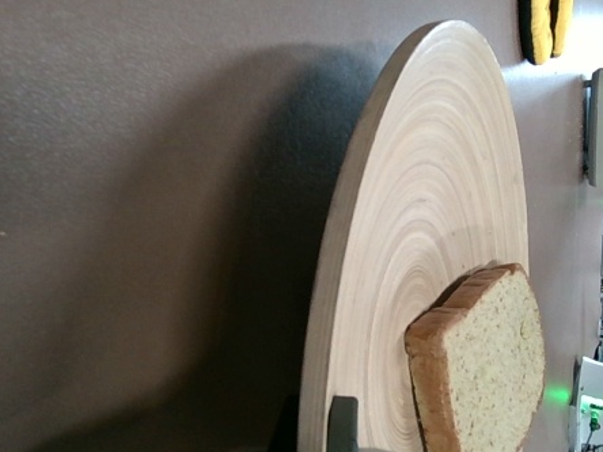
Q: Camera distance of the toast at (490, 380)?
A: 28.0 centimetres
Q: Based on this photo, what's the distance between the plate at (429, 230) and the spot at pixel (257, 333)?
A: 11.7 centimetres
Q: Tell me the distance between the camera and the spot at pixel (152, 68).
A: 15.0 centimetres
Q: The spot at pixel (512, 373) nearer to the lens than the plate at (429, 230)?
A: no
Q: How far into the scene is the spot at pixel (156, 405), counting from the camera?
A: 15.2 centimetres
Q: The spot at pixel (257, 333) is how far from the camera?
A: 18.8 centimetres
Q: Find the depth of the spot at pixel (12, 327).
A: 12.0 centimetres
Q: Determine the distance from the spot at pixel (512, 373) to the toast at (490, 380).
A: 3.5 centimetres
